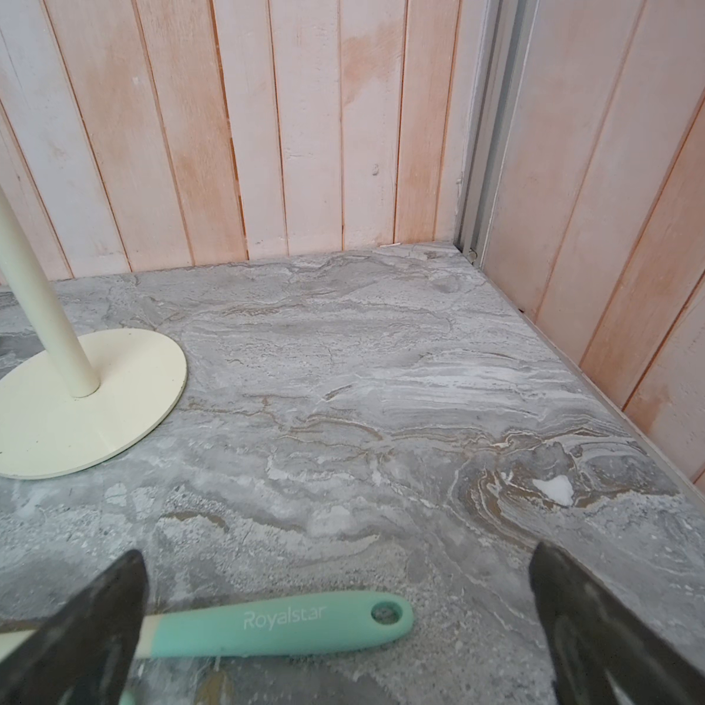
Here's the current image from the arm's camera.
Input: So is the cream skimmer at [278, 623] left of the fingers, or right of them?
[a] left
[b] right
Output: a
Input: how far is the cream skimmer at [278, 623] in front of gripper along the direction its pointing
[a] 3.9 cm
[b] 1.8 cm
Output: a
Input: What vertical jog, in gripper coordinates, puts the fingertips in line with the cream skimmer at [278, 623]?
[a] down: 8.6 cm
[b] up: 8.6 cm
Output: a
